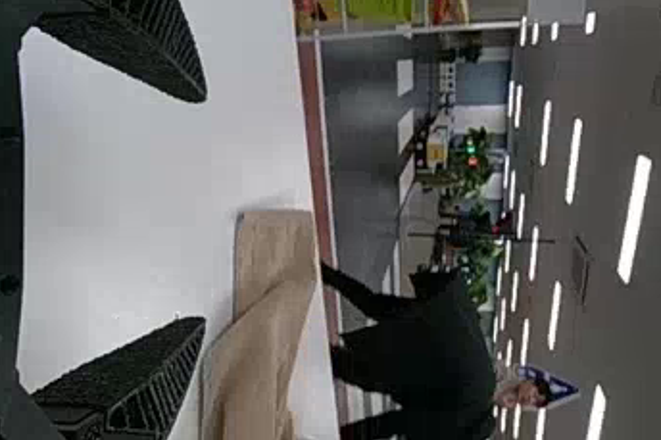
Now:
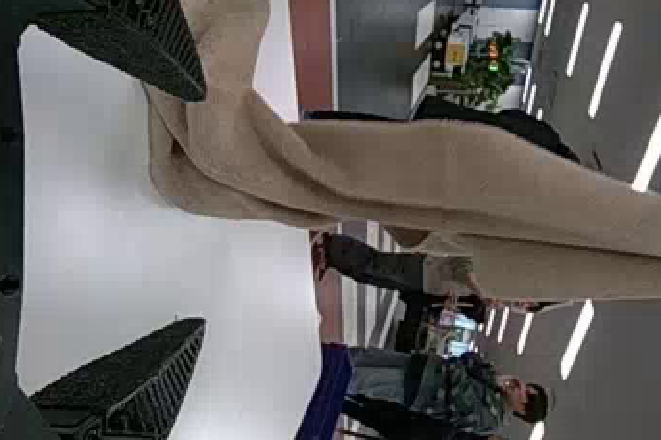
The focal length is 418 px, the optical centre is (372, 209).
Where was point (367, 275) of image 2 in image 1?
[372, 383]
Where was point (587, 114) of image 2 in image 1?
[564, 200]
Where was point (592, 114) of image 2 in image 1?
[569, 200]
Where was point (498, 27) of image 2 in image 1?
[473, 124]
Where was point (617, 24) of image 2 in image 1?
[578, 120]
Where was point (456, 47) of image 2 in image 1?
[436, 146]
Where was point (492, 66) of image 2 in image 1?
[471, 160]
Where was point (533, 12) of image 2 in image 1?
[502, 107]
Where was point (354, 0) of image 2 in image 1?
[342, 125]
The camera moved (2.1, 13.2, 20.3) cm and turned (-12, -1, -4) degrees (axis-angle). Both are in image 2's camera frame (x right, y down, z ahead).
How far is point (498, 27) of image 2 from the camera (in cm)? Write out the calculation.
Same point in image 1: (473, 124)
Lens distortion: small
With the camera's turn undone = (473, 124) rotated by (12, 1, 4) degrees = (497, 35)
Shift in y = 35 - 27 = 8 px, too small to triangulate
Estimated depth ≈ 954.9 cm
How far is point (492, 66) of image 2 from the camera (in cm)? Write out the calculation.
Same point in image 1: (471, 160)
Lens distortion: small
With the camera's turn undone = (471, 160) rotated by (12, 1, 4) degrees = (490, 75)
Shift in y = 75 - 66 = 9 px, too small to triangulate
Estimated depth ≈ 855.0 cm
